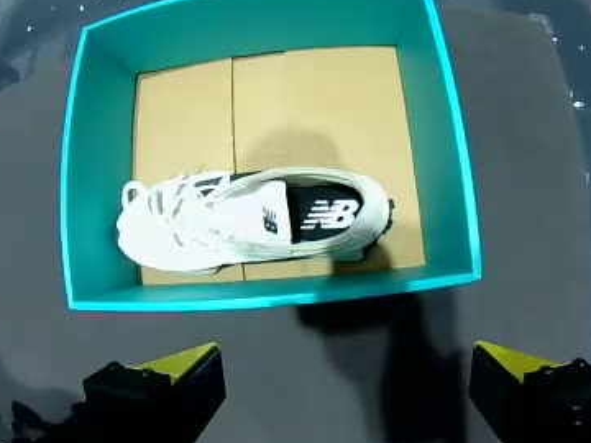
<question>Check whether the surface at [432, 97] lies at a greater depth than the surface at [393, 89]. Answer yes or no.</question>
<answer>No</answer>
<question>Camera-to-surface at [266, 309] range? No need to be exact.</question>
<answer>Approximately 40 cm</answer>
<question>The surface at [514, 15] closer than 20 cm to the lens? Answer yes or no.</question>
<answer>No</answer>
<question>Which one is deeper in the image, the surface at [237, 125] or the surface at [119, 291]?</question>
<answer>The surface at [237, 125]</answer>
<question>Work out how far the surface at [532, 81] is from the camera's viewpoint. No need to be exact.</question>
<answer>Approximately 39 cm</answer>
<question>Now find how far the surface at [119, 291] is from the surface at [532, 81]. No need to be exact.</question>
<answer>Approximately 61 cm</answer>
